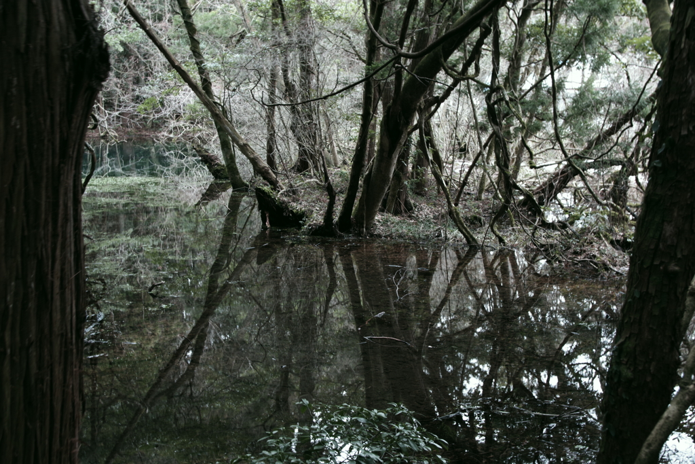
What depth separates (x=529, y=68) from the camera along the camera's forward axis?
13.9 metres

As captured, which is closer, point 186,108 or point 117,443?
point 117,443

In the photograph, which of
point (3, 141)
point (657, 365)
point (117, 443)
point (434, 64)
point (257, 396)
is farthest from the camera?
point (434, 64)

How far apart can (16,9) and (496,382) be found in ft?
13.8

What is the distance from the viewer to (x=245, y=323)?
5777mm

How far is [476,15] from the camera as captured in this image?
11.8ft

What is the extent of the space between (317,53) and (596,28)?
5.22m

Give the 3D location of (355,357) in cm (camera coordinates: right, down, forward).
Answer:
(7, 119, 490)

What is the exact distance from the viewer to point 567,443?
3520 mm

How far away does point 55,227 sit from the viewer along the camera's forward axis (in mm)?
1793

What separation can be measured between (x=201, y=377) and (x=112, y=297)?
8.49 ft

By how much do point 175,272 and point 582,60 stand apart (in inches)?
292

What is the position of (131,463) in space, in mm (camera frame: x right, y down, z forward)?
(-1350, 1445, 3229)

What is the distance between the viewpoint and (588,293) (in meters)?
7.10

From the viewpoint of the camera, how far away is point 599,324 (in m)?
5.92

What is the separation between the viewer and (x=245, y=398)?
4.11 meters

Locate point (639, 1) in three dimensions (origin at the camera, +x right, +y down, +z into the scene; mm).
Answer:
(5566, -4394, 9875)

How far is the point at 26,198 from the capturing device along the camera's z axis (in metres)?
1.68

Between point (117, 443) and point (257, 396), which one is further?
point (257, 396)

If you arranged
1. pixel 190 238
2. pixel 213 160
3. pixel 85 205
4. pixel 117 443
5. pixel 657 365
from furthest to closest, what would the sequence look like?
pixel 213 160 → pixel 85 205 → pixel 190 238 → pixel 117 443 → pixel 657 365

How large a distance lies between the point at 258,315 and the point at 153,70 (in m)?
14.7

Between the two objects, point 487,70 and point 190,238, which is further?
point 487,70

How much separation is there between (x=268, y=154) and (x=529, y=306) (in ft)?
22.9
